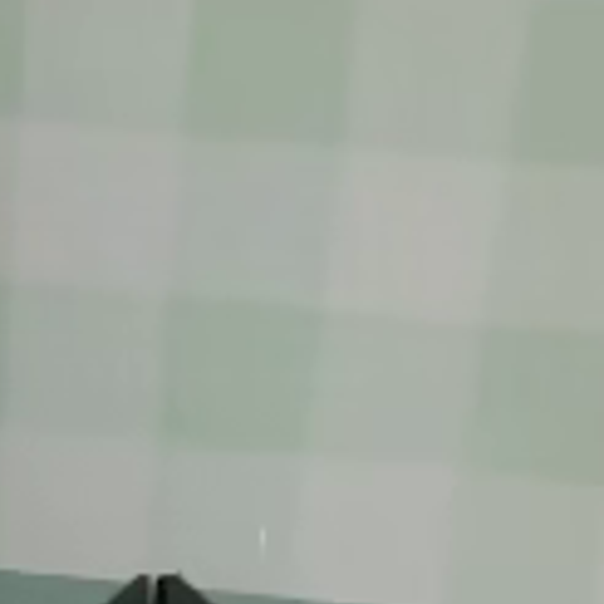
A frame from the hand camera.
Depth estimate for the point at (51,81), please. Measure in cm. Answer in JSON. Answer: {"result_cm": 28.5}
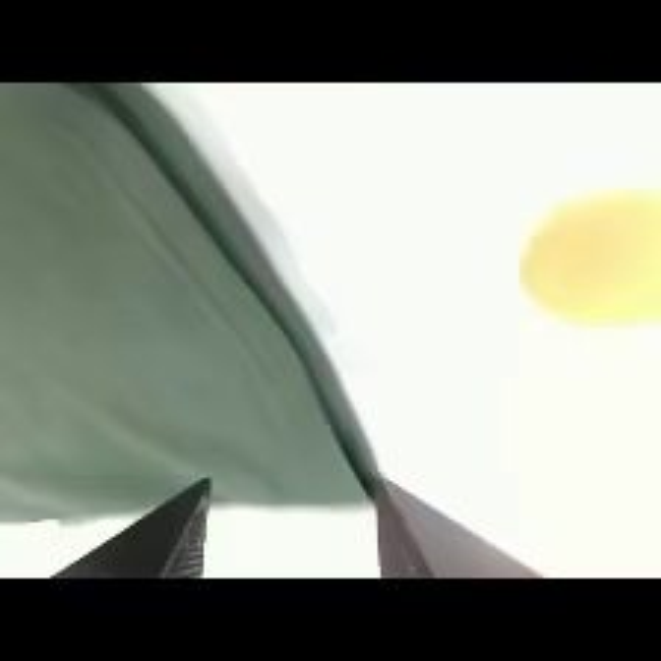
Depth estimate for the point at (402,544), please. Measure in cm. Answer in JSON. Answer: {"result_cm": 16.4}
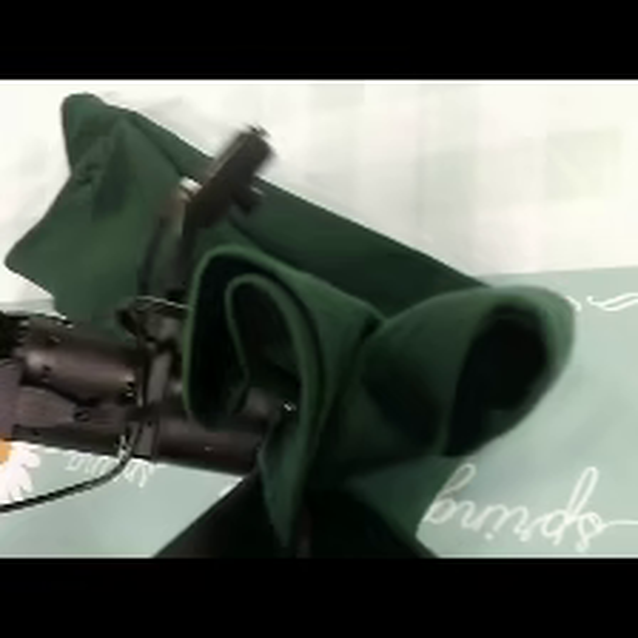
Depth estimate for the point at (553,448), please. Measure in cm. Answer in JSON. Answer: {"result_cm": 36.0}
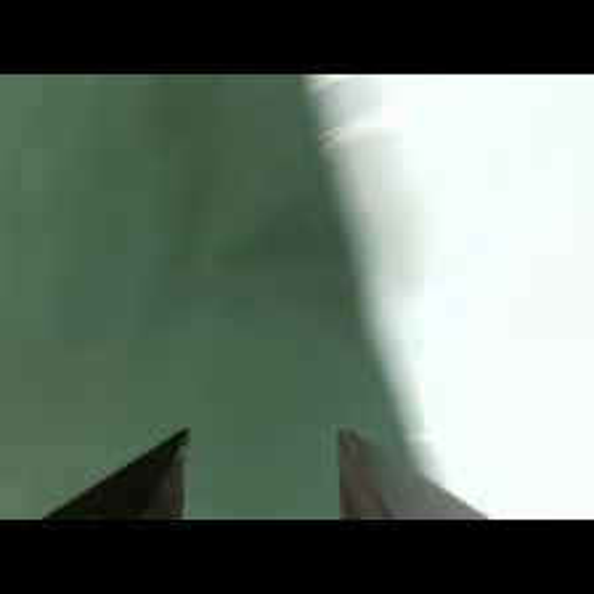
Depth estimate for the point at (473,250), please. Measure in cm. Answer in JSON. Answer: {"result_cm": 21.4}
